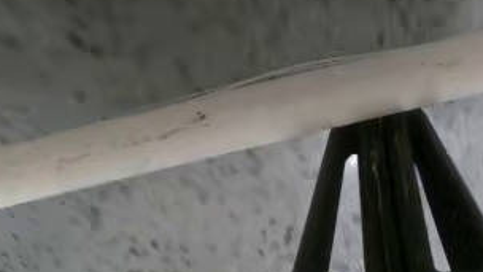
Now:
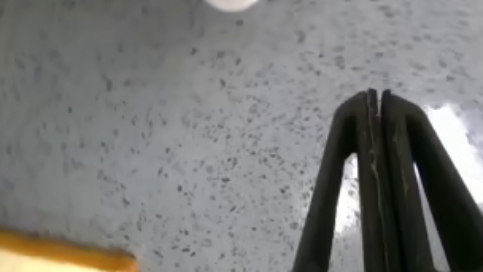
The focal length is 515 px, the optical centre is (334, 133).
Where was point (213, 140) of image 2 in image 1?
out of view
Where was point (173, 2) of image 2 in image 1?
out of view
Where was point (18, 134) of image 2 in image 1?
out of view
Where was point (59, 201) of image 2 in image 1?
out of view
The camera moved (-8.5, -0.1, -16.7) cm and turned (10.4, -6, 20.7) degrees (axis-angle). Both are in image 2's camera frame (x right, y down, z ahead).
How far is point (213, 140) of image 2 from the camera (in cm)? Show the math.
Same point in image 1: out of view, so can't triangulate
Depth ≈ 28.5 cm
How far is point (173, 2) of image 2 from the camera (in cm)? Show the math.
Same point in image 1: out of view, so can't triangulate
Depth ≈ 26.8 cm
